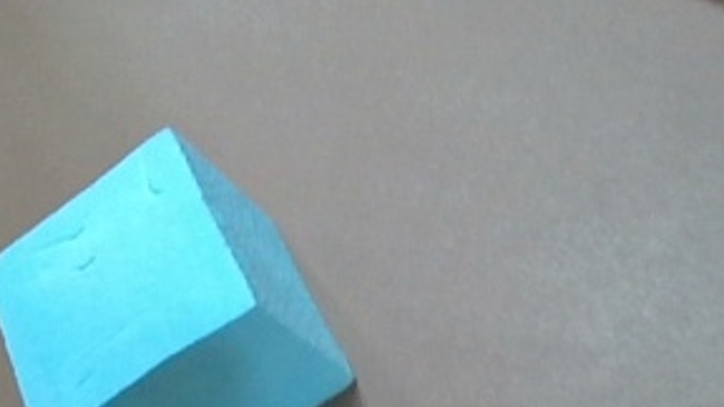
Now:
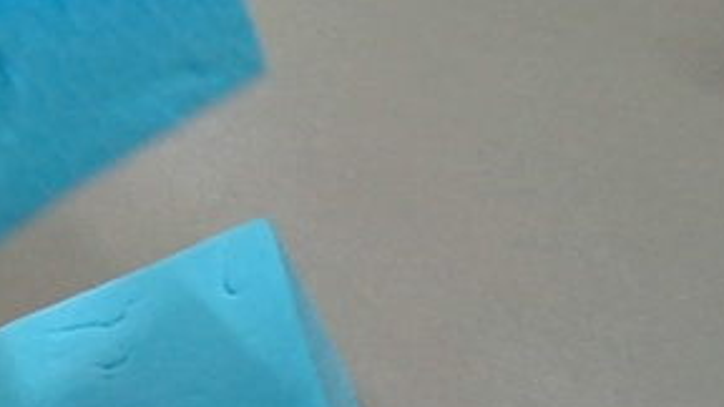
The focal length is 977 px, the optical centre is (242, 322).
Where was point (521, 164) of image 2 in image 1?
[374, 8]
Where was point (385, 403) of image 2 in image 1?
[302, 233]
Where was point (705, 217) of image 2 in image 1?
[519, 26]
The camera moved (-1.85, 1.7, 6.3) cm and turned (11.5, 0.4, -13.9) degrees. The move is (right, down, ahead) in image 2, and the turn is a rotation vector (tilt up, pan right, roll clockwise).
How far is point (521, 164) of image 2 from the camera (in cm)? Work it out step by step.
Match in image 1: (374, 8)
Lens distortion: small
Corrected for the turn = (374, 8) rotated by (-11.5, -0.4, 13.9) degrees = (408, 250)
Shift in x = 408 - 521 = -113 px
Pixels from centre = 408 - 242 = 166 px
Depth = (focal length * move right - pixels from centre * move ahead) / shift = (977 * (-1.85) - 166 * 6.3) / (-113) = (-1807.45 - 1045.8) / (-113) = -2853.25 / (-113) = 25.2 cm
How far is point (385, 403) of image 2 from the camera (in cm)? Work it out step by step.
Match in image 1: (302, 233)
Lens distortion: small
Corrected for the turn = (302, 233) rotated by (-11.5, -0.4, 13.9) degrees = (291, 444)
Shift in x = 291 - 385 = -94 px
Pixels from centre = 291 - 242 = 49 px
Depth = (focal length * move right - pixels from centre * move ahead) / shift = (977 * (-1.85) - 49 * 6.3) / (-94) = (-1807.45 - 308.7) / (-94) = -2116.15 / (-94) = 22.5 cm
